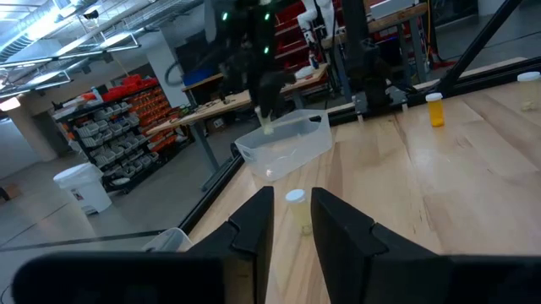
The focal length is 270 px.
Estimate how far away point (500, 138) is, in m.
0.42
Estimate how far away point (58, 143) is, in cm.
527.4
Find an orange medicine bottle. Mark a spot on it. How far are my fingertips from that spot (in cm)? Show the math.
Where the fingertips would meet: pixel (297, 202), depth ≈ 11.0 cm
Orange medicine bottle: pixel (434, 97), depth ≈ 51.2 cm
Forward = object depth - fingertip depth = 51.2 - 11.0 = 40.2 cm
Right of the fingertips ≈ 29.6 cm
Down from the fingertips ≈ -12.7 cm
Straight-line distance = √(forward² + right² + down²) = √(40.2² + 29.6² + (-12.7)²) = 51.5 cm
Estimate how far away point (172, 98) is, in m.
5.34
